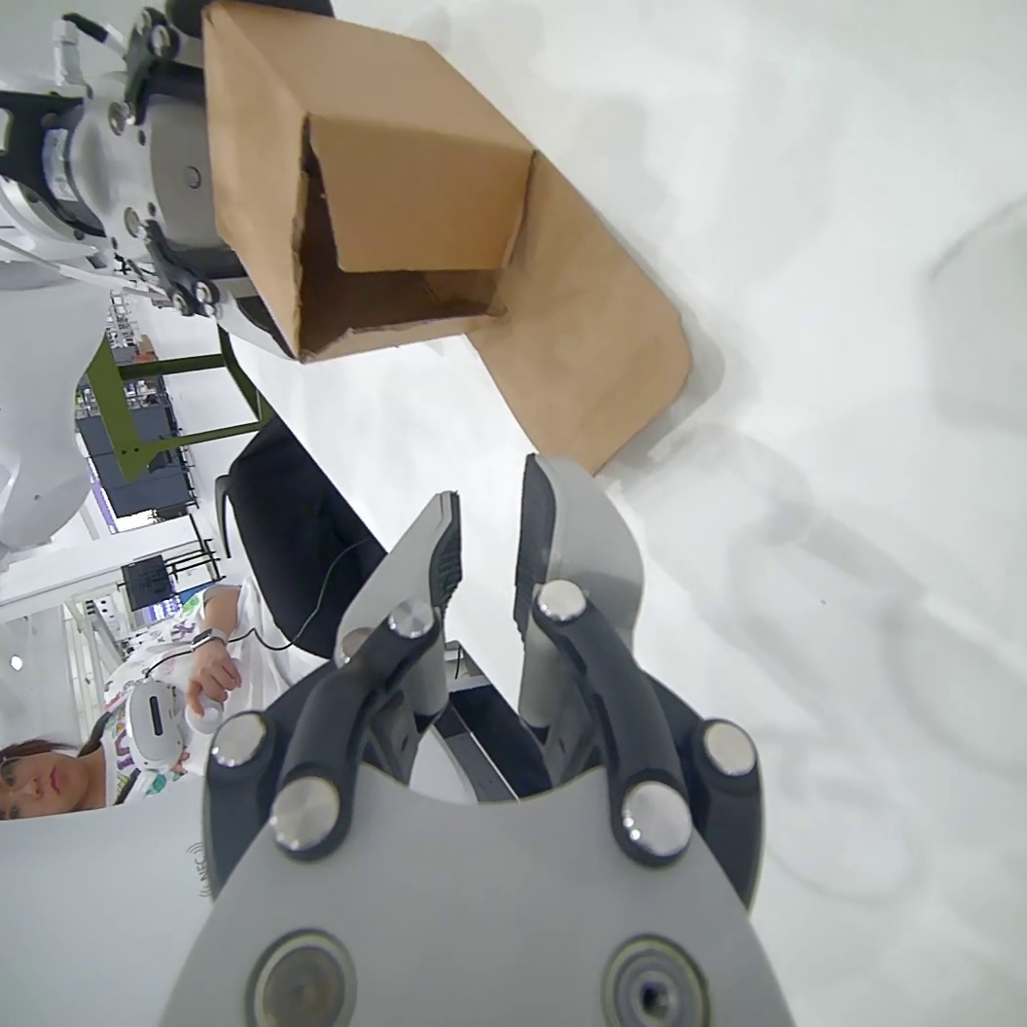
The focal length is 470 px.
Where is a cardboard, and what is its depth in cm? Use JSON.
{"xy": [382, 208], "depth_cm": 13.1}
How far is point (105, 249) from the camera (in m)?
0.226
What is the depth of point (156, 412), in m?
4.271
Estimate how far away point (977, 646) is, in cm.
10.0
